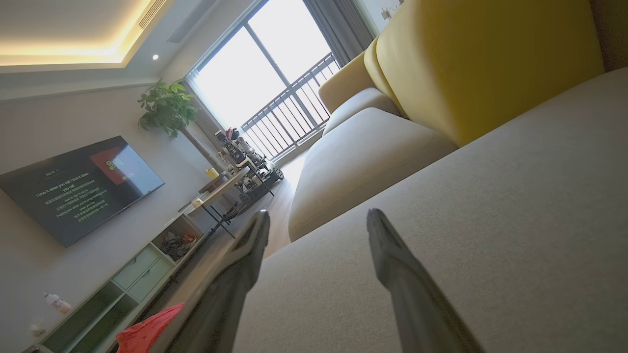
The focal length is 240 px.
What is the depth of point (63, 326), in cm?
148.6
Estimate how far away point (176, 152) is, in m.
3.004
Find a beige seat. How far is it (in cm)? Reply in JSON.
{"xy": [378, 147], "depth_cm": 78.8}
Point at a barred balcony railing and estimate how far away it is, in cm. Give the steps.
Position in the image: (293, 116)
Endpoints: (284, 91), (317, 130)
Apparent size = sqrt((317 - 284)^2 + (130 - 91)^2) = 51 px
Real size: about 73.0 cm
Depth = focal length * real size / apparent size = 240 * 73.0 / 51 = 343.5 cm
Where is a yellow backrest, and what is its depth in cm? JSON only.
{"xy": [481, 57], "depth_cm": 48.8}
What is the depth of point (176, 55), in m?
3.227
